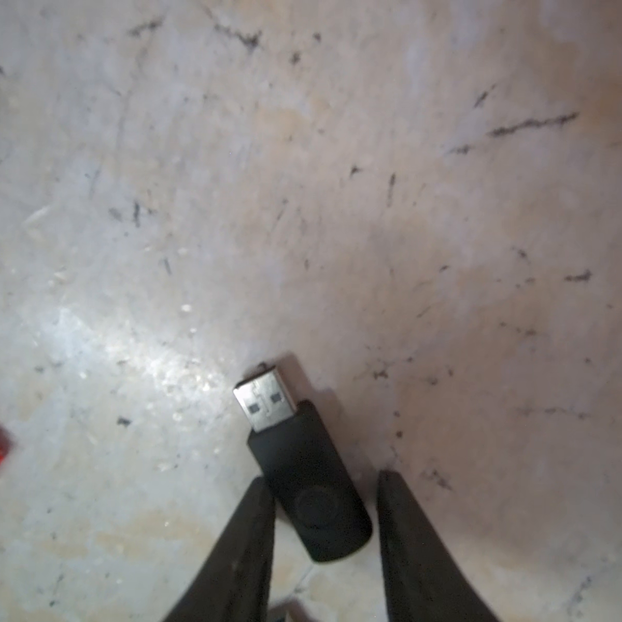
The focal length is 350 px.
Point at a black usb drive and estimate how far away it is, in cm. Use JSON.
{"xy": [309, 482], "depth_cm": 8.8}
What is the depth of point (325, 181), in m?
0.08
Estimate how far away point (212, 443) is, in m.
0.10
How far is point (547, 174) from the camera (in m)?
0.08
